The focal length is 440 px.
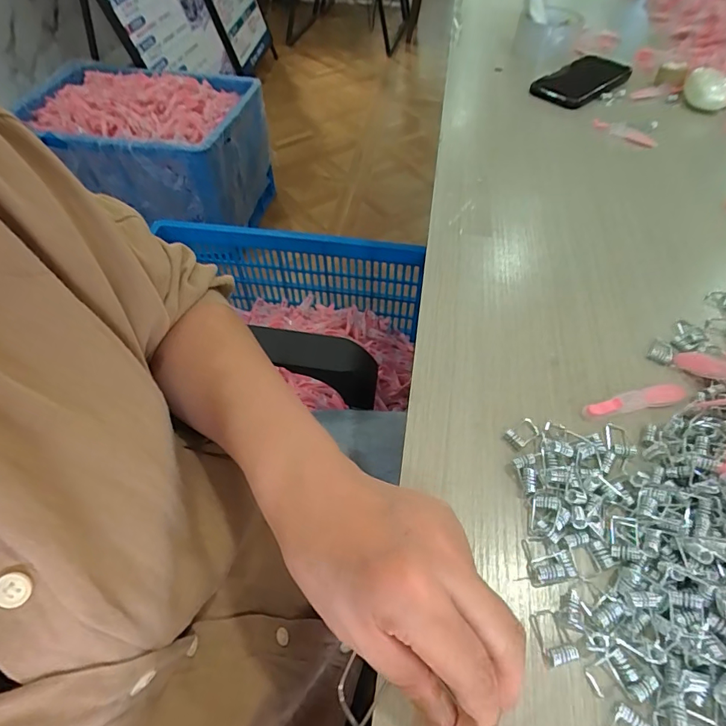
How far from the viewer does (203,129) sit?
3.591 feet

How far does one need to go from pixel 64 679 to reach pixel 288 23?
214.2 centimetres

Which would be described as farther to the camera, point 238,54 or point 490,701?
point 238,54

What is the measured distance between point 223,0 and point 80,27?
485mm

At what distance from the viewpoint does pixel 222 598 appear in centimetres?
28.8

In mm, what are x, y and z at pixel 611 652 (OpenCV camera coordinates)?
(122, 142, 216)

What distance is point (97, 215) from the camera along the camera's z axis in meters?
0.23

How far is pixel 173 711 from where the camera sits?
0.23m

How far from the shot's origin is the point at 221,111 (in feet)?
3.68

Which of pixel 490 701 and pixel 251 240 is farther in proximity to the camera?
pixel 251 240

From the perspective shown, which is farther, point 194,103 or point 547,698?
point 194,103

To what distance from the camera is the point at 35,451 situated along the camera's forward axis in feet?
0.52

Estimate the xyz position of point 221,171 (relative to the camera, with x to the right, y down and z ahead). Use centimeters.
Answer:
(-34.6, -47.0, 107.5)

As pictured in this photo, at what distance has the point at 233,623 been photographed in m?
0.28

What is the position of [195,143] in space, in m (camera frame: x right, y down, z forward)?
(-0.401, -0.524, 1.049)

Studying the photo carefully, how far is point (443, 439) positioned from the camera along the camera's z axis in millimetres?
295

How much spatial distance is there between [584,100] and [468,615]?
695 millimetres

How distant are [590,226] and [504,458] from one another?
57.4 centimetres

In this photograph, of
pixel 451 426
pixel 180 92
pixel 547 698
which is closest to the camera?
pixel 547 698

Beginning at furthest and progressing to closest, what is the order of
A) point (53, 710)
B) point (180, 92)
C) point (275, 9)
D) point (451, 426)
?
point (275, 9) → point (180, 92) → point (451, 426) → point (53, 710)

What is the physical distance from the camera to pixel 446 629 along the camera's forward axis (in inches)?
6.45

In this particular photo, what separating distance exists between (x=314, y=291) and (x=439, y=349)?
0.69m

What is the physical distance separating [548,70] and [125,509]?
0.78 meters
